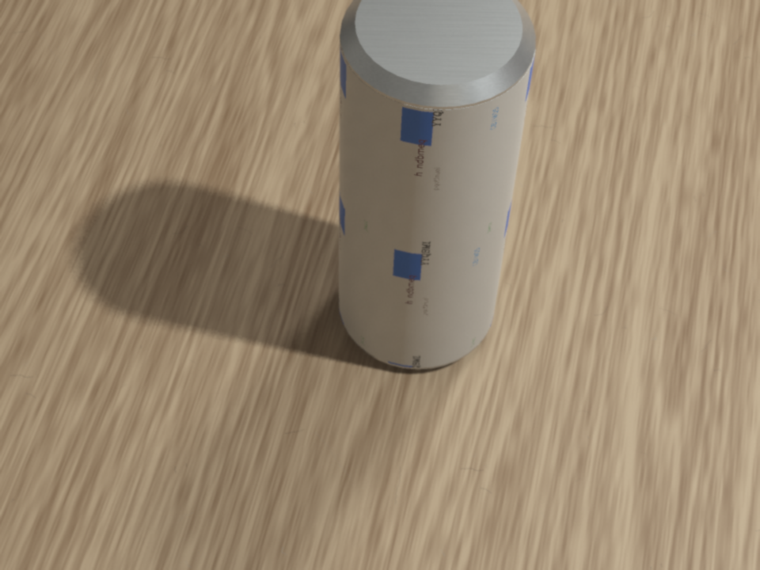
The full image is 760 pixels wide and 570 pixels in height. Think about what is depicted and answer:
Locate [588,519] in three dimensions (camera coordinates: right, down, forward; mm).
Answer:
(65, 73, 444)

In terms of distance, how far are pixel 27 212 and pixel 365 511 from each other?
169mm

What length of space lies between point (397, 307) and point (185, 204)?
110 mm

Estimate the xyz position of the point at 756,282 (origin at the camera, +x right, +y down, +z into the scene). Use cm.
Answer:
(13.3, -0.1, 50.0)

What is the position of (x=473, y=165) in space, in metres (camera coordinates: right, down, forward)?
(0.026, -0.033, 0.390)

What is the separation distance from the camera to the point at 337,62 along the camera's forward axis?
0.558 m

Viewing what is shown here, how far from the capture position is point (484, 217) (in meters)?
0.414

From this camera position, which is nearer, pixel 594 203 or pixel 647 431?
pixel 647 431

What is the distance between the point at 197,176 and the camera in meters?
0.522

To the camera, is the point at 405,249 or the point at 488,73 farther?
the point at 405,249

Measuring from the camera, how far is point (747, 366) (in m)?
0.479

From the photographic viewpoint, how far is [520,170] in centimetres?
52.7

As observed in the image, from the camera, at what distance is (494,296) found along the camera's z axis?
464mm

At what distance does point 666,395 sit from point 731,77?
6.02 inches

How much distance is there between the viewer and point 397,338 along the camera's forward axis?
45.7 cm

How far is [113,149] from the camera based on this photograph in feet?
1.734

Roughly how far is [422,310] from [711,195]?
0.141 meters

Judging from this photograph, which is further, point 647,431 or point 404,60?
point 647,431

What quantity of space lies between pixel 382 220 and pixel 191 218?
0.120 meters

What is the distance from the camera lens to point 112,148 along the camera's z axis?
20.82 inches

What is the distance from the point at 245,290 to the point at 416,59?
14.6 cm

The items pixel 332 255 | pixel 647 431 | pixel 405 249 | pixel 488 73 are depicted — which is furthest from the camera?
pixel 332 255

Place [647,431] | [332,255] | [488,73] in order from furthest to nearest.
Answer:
[332,255] → [647,431] → [488,73]
